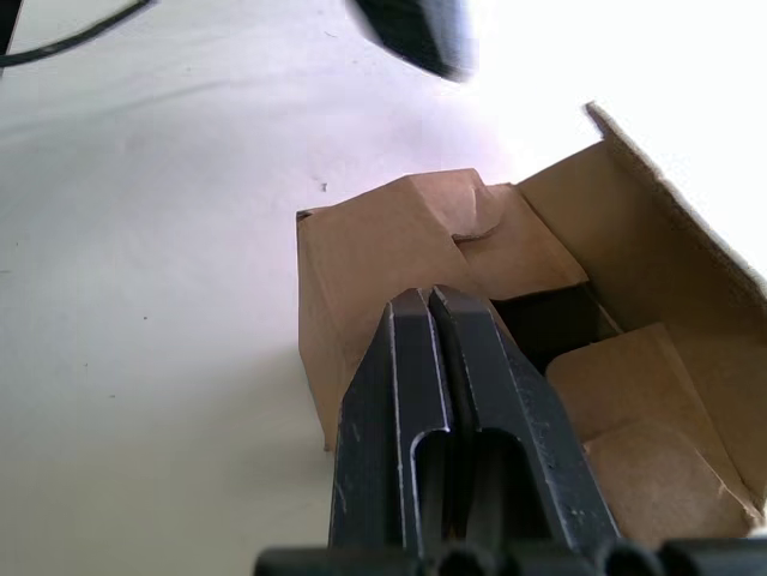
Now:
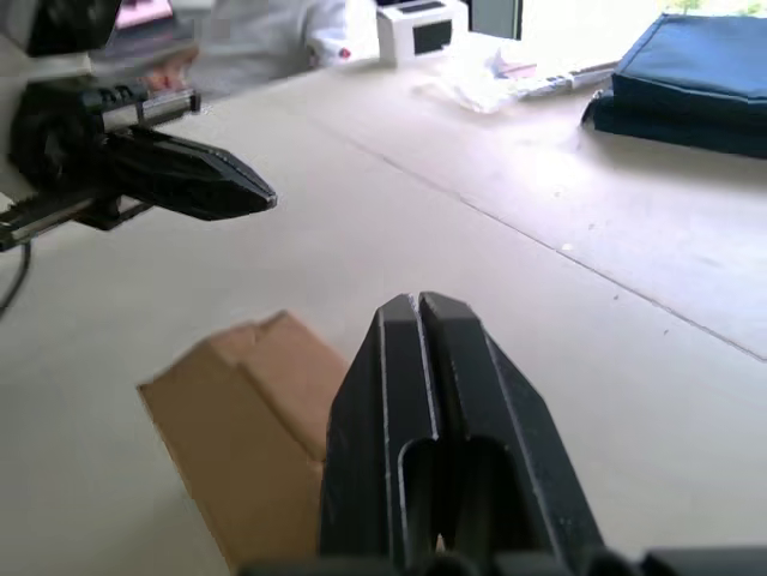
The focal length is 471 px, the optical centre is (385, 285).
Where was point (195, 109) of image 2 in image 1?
out of view
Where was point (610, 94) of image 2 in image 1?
out of view
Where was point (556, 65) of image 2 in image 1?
out of view
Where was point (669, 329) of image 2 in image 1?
out of view
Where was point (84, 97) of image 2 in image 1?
out of view
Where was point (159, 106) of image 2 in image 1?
out of view
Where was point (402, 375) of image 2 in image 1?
on the gripper
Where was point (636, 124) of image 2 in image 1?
out of view
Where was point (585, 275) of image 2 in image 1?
out of view
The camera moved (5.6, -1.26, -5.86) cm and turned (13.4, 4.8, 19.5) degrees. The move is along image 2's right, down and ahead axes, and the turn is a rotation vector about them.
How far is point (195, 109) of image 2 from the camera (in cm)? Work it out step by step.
Match in image 1: out of view, so can't triangulate
Depth ≈ 22.6 cm
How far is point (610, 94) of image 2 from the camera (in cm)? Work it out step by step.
Match in image 1: out of view, so can't triangulate
Depth ≈ 41.8 cm
